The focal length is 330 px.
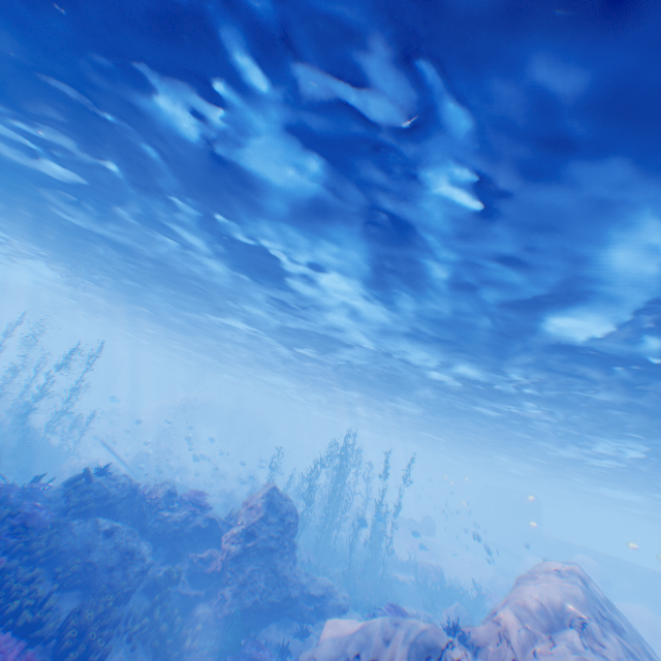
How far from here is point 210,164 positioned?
963cm

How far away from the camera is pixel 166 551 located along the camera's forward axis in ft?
39.8

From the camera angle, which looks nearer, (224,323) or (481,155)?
(481,155)

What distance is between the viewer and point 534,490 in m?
56.6

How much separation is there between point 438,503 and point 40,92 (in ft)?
206

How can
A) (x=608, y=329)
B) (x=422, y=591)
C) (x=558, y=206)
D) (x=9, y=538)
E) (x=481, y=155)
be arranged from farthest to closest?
(x=422, y=591) > (x=608, y=329) > (x=9, y=538) > (x=558, y=206) > (x=481, y=155)

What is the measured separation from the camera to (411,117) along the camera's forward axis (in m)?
6.56

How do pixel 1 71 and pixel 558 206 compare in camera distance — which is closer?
pixel 558 206

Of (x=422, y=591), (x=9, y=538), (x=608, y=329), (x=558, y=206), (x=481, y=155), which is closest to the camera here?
(x=481, y=155)

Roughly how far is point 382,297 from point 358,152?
21.7 ft

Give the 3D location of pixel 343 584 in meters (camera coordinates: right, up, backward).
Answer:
(0.73, -14.34, -18.69)

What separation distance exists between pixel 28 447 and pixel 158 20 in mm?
25905

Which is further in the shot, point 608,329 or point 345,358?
point 345,358

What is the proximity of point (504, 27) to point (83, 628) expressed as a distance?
1433 cm

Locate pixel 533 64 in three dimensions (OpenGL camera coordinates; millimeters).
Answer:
(3202, 4196, -5215)

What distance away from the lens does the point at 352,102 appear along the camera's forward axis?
6.67 meters

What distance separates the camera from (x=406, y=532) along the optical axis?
34.0 meters

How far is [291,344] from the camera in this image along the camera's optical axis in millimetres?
23781

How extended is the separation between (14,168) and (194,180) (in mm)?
9337

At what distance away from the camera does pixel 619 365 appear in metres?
12.3

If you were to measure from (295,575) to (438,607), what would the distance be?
11.9 meters

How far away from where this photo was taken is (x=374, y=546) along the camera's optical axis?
2158 cm

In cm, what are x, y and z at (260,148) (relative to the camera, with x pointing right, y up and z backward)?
(-179, 468, -848)
